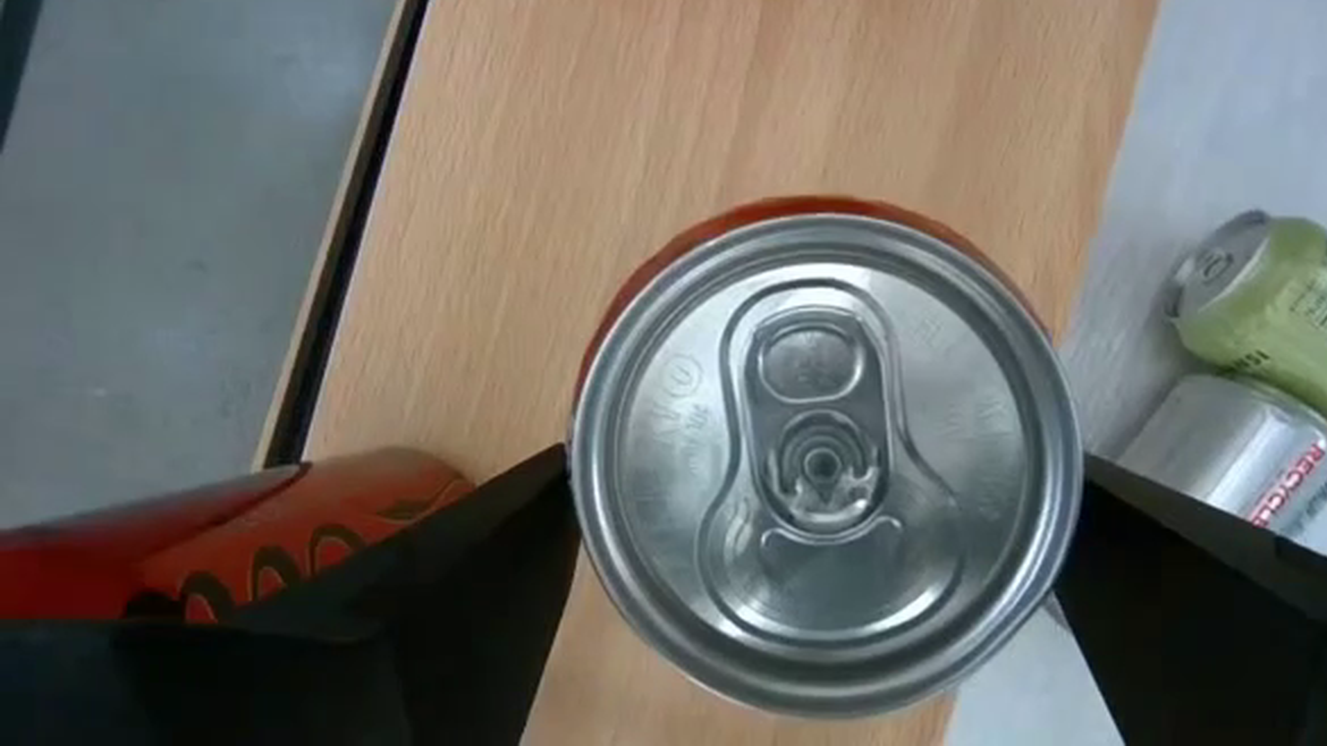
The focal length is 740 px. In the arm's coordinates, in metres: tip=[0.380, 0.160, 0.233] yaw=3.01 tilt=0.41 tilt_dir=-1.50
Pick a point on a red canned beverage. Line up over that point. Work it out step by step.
Red canned beverage: pixel (822, 486)
Going straight down, the gripper lands at: (800, 473)
Gap right in the picture: about 0.002 m
Gap up in the picture: about 0.002 m
Picture right, in the arm's axes = (cos(yaw), sin(yaw)) = (cos(3.01), sin(3.01)) = (-0.991, 0.131)
Picture up, in the arm's axes = (-sin(yaw), cos(yaw)) = (-0.131, -0.991)
Move = gap right * picture right + gap up * picture up = 0.002 * (-0.991, 0.131) + 0.002 * (-0.131, -0.991) = (-0.002, -0.002) m
New position = tip + move = (0.380, 0.160) + (-0.002, -0.002) = (0.378, 0.158) m
Length of the move = sqrt((-0.002)^2 + (-0.002)^2) = 0.003 m
Already lined up (within 0.02 m)? 0.003 < 0.02, so yes
